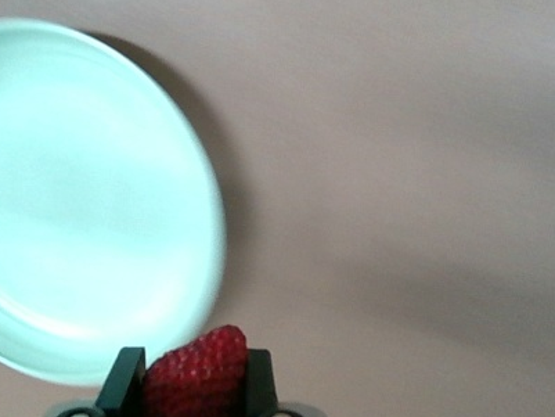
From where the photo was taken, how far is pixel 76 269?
30.3 cm

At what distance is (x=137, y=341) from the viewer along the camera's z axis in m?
0.303

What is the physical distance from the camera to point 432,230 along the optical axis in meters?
0.272

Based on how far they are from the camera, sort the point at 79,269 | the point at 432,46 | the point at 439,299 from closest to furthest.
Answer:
the point at 432,46
the point at 439,299
the point at 79,269

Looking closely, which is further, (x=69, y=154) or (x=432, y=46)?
(x=69, y=154)

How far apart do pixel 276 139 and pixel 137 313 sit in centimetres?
12.8

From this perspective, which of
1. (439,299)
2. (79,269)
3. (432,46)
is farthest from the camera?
(79,269)

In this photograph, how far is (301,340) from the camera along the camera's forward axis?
302 mm

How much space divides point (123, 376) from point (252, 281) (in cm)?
15.8

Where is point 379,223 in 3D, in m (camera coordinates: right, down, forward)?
(0.051, 0.008, 0.275)

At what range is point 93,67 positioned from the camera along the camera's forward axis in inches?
10.30

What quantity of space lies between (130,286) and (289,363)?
0.100 metres

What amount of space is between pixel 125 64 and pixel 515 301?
8.75 inches

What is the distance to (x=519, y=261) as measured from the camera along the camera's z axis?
27.0cm

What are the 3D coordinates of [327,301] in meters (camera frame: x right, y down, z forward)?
(0.026, 0.050, 0.292)

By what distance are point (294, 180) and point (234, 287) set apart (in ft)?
0.230

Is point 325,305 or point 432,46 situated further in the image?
point 325,305

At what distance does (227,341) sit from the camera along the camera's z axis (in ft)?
0.486

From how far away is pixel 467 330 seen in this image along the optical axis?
285 mm

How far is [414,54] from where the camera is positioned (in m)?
0.249

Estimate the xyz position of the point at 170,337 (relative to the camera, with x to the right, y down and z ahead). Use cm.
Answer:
(-5.9, 7.1, 29.4)

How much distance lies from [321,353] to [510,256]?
110 millimetres
